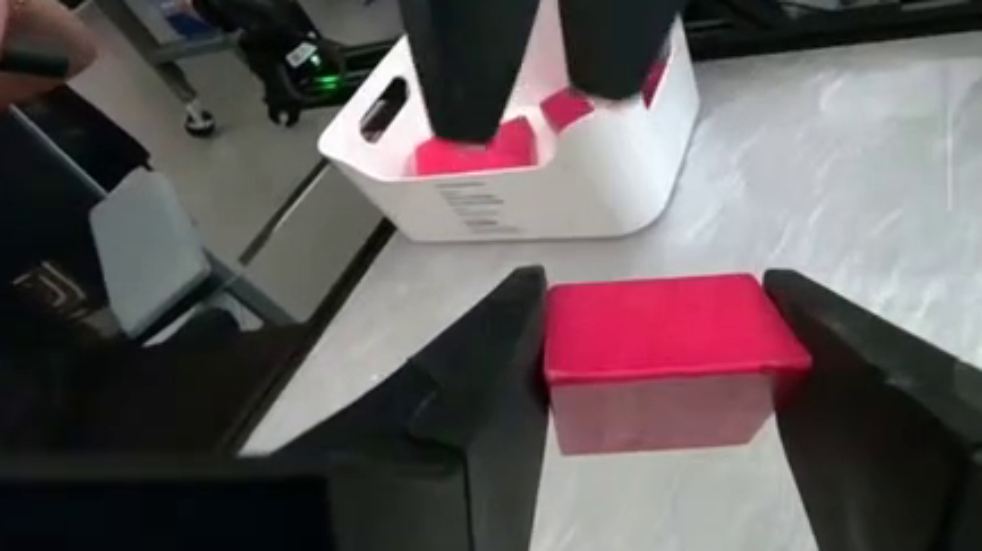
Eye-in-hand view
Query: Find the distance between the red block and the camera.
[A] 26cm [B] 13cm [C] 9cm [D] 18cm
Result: C
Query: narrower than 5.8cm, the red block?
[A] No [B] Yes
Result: B
